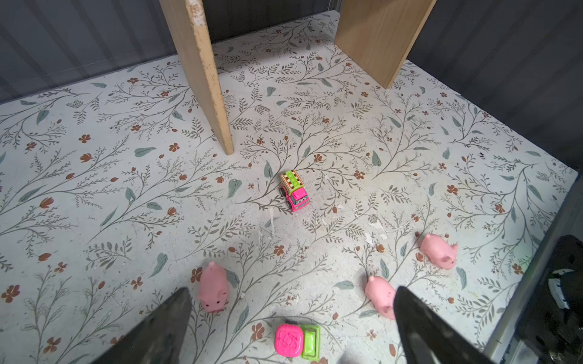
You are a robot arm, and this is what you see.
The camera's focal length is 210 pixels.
The fingertips will meet the pink-and-green toy seen at [296, 340] after a gripper-frame move of one centimetre to the right, thirteen centimetres down and five centimetres forward.
